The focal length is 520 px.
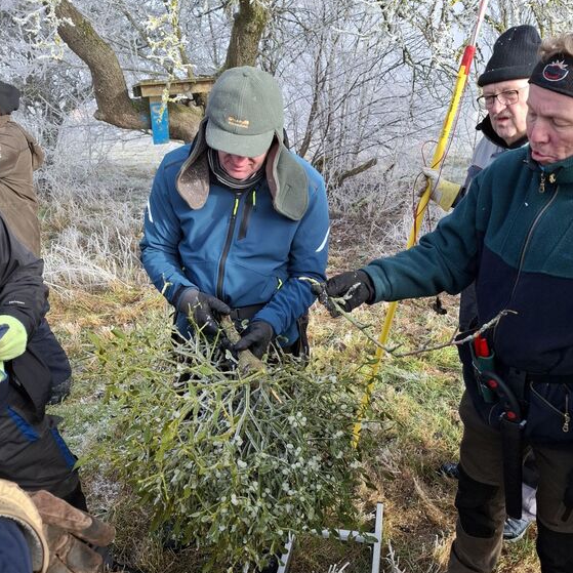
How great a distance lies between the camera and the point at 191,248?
7.07ft

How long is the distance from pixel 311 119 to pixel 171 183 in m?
4.92

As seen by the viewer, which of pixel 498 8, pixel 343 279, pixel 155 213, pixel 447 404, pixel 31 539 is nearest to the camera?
pixel 31 539

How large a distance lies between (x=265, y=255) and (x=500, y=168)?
934 millimetres

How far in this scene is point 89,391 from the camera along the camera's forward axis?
12.3ft

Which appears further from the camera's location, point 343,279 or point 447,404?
point 447,404

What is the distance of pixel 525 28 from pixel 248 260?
159cm

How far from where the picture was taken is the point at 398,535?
2.55 metres

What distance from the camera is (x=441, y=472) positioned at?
289 centimetres

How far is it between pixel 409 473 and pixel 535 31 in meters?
2.26

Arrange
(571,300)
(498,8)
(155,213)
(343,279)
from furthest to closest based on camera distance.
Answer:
(498,8) → (155,213) → (343,279) → (571,300)

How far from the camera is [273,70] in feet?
22.2

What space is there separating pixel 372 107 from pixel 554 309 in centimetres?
577

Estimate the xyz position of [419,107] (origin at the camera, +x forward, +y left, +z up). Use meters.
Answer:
(6.76, -1.73, 2.33)

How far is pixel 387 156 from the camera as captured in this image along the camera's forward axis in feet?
23.2

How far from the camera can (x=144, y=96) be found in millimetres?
5141

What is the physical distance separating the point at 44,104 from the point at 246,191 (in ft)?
23.7

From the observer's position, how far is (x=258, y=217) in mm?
2090

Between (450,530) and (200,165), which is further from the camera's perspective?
(450,530)

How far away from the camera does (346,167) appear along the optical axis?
23.2ft

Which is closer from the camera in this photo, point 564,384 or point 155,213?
point 564,384

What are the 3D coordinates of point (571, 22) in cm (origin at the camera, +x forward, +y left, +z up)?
(463, -254, 236)

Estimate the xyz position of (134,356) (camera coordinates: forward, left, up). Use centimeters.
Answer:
(163, 47, -22)
